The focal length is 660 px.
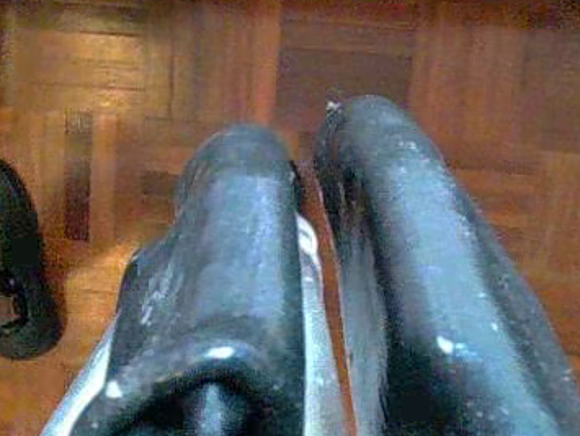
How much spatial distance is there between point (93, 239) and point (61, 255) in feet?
0.129

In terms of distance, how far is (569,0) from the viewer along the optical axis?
640 millimetres

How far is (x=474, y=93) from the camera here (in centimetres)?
65.7

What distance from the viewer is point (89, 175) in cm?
66.9

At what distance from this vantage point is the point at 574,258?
27.04 inches

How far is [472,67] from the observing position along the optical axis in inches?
25.70

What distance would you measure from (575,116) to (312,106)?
269 millimetres

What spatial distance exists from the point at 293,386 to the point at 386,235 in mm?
17

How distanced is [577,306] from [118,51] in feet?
1.797

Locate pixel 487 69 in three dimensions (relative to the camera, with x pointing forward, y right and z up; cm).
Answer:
(65.3, 19.7, 14.9)

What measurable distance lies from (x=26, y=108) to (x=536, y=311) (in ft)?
2.217

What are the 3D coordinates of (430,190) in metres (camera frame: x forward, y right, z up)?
(0.066, 0.014, 0.003)

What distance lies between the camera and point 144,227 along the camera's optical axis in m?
0.673

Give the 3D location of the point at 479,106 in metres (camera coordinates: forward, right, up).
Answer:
(0.660, 0.191, 0.112)

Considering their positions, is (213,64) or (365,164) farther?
(213,64)

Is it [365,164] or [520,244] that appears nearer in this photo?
[365,164]

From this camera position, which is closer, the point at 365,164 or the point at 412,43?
the point at 365,164

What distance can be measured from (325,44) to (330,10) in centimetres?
3.3

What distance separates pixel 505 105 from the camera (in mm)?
659

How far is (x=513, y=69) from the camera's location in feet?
2.143

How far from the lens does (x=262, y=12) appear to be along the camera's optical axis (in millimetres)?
646
